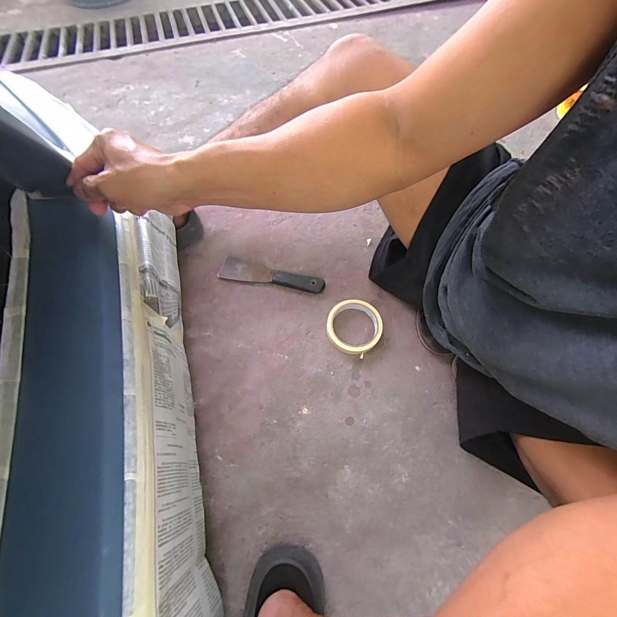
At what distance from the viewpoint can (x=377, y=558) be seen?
388mm

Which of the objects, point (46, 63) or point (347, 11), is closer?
point (46, 63)

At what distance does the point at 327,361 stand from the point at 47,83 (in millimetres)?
1035

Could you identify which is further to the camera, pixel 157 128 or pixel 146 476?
pixel 157 128

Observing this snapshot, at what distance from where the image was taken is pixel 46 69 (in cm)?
81.5

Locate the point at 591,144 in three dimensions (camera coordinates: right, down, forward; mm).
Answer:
(177, -103, 189)

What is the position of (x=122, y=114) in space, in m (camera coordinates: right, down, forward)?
(-0.469, -0.486, 0.751)

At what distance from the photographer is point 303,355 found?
50.1 centimetres

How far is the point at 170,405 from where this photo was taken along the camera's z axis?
1.078 feet

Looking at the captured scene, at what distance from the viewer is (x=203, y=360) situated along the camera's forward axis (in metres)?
0.496

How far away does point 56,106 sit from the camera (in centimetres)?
48.9

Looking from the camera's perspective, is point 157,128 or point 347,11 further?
point 347,11

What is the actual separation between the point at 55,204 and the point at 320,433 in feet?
1.452

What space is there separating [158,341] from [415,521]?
0.414 metres

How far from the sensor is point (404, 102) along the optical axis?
0.824ft

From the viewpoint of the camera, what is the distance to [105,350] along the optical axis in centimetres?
28.4

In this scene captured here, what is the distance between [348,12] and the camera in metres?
0.967

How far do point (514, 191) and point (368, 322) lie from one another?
0.309 m

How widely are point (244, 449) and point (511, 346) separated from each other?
0.371 meters

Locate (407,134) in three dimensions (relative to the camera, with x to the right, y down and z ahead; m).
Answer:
(0.086, -0.150, 0.260)

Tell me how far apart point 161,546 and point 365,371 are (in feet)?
1.110

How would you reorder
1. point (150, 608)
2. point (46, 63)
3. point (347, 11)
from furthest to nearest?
1. point (347, 11)
2. point (46, 63)
3. point (150, 608)

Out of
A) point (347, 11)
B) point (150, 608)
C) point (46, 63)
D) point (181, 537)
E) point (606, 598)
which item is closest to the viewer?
point (606, 598)
